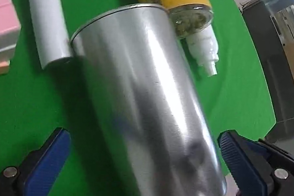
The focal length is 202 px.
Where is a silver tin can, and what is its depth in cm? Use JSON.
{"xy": [150, 118], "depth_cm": 12.6}
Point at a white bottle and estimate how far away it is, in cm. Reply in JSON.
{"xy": [204, 49], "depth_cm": 27.4}
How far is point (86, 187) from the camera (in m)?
0.15
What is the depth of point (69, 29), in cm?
19.1
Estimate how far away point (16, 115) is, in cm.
13.3
